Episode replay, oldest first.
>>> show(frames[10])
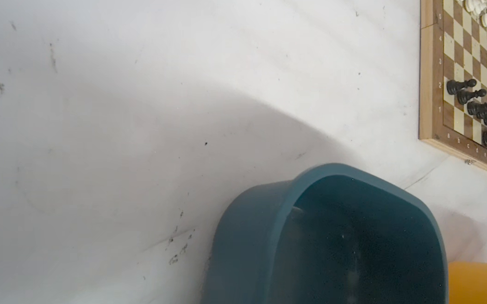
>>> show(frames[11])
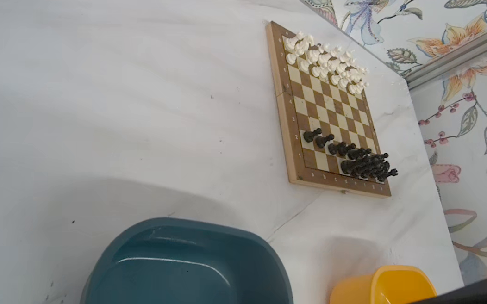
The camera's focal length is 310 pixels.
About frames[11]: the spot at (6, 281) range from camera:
7.6 inches
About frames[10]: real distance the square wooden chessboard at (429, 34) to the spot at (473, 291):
9.8 inches
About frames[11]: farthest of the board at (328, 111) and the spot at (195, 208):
the board at (328, 111)
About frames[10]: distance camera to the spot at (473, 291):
12.1 inches
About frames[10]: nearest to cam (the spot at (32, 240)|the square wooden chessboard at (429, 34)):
the spot at (32, 240)
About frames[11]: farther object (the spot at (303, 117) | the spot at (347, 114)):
the spot at (347, 114)
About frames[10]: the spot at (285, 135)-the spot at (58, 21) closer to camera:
the spot at (58, 21)
